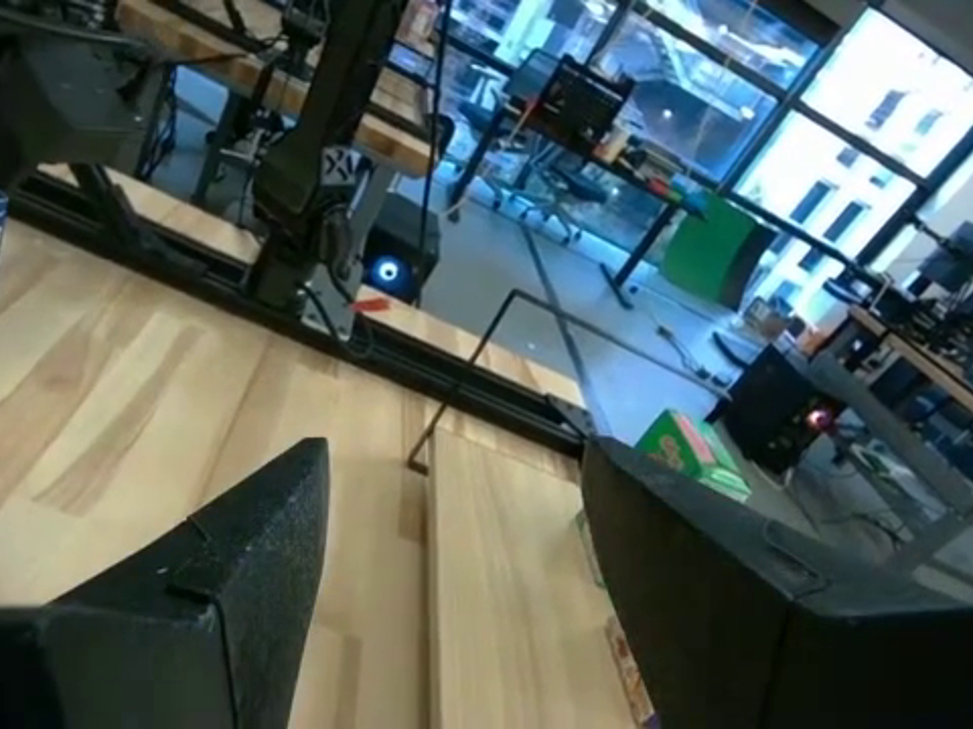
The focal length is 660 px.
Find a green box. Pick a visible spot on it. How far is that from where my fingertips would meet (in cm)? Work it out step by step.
Where the fingertips would meet: pixel (474, 470), depth ~ 10.9 cm
Green box: pixel (682, 442), depth ~ 45.0 cm
Ahead = object depth - fingertip depth = 45.0 - 10.9 = 34.1 cm
Right of the fingertips ~ 17.6 cm
Down from the fingertips ~ 3.9 cm
Distance = sqrt(ahead**2 + right**2 + down**2) = sqrt(34.1**2 + 17.6**2 + 3.9**2) = 38.6 cm
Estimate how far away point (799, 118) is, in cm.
410.7
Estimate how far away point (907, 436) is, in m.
2.976
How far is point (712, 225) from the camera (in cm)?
434.9
